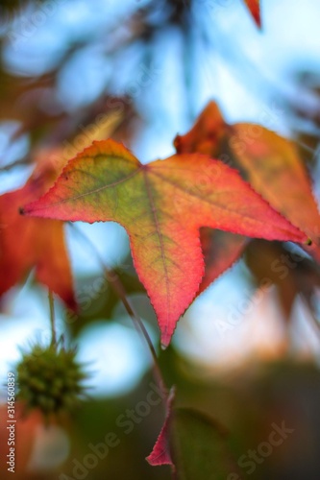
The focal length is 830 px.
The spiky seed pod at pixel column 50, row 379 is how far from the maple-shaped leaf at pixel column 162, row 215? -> Looks like 11.6 centimeters.
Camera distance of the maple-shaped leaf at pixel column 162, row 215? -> 30.2 centimeters or so.
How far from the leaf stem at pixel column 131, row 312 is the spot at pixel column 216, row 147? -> Roughly 8.4 centimeters in a straight line.
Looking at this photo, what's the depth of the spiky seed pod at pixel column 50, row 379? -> Depth: 37.7 centimeters.
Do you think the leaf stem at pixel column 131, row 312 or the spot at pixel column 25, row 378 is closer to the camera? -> Pretty sure it's the leaf stem at pixel column 131, row 312.
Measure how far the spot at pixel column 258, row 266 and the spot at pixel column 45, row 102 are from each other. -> Best guess: 16.0 centimeters.
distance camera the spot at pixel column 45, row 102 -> About 49.3 centimeters from the camera.
